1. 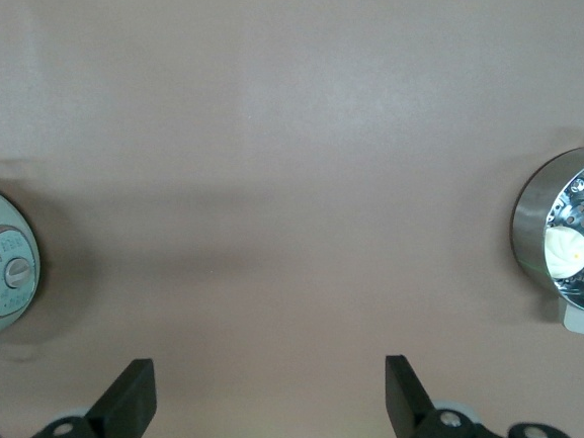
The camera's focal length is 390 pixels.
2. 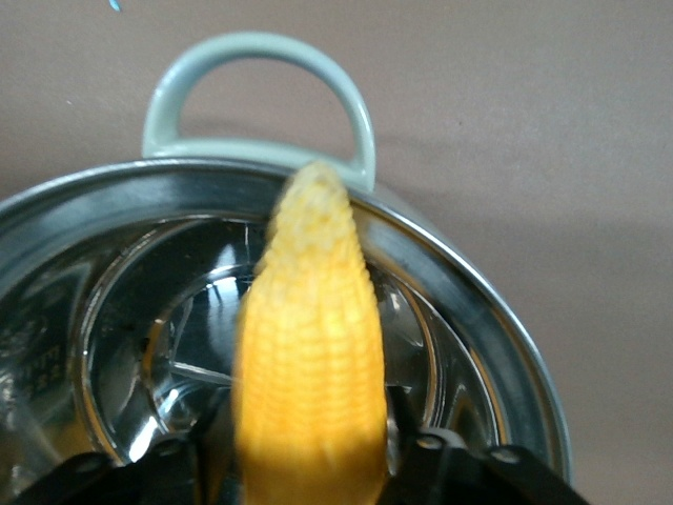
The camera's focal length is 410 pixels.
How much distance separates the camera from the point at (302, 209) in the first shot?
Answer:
Approximately 595 mm.
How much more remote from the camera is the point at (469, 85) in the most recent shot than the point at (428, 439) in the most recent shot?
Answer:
Approximately 118 mm.
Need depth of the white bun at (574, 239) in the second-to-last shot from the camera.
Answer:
Approximately 568 mm.
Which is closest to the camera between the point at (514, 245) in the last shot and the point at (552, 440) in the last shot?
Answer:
The point at (552, 440) in the last shot.
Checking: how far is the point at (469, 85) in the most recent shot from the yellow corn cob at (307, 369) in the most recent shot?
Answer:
Approximately 191 mm.
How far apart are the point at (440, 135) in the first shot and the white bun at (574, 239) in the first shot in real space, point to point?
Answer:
Approximately 251 mm.
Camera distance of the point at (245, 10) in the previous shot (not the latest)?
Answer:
Approximately 538 mm.
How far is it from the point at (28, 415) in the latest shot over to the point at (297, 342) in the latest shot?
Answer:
Approximately 145 mm.
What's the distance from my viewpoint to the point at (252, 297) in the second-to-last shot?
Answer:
Approximately 624 mm.
